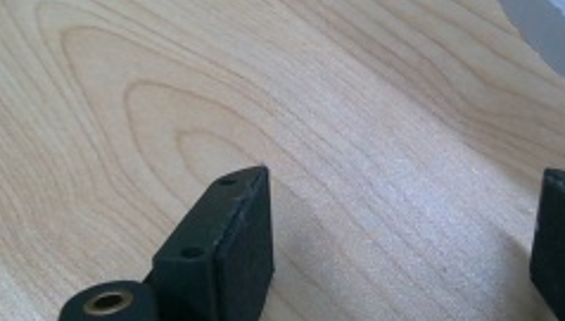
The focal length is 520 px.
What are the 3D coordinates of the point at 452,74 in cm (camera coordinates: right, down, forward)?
(4.4, -2.2, 12.9)

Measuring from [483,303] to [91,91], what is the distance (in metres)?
0.107

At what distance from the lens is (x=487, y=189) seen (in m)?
0.110

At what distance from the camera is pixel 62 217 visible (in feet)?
0.397

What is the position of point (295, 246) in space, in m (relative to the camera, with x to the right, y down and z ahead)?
(0.003, 0.018, 0.109)

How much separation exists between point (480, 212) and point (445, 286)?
1.9cm

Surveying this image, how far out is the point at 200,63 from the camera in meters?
0.141

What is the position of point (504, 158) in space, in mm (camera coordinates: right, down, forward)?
(52, -1, 114)

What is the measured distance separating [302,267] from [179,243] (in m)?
0.042

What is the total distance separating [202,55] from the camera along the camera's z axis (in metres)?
0.143

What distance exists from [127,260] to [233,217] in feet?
0.153

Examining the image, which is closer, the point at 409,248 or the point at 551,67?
the point at 409,248

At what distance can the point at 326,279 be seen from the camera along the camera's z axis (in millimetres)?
105

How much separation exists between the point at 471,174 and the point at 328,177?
0.107ft

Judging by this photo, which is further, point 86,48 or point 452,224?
point 86,48

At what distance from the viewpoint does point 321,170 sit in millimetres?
119

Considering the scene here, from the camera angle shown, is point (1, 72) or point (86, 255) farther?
point (1, 72)

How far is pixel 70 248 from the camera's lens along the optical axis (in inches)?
4.59

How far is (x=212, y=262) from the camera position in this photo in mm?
67

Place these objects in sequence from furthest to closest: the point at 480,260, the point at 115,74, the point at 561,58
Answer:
the point at 115,74 → the point at 561,58 → the point at 480,260

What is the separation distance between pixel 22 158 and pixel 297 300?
0.075 metres

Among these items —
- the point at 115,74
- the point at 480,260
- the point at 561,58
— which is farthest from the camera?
the point at 115,74

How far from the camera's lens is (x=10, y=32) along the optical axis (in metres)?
0.155
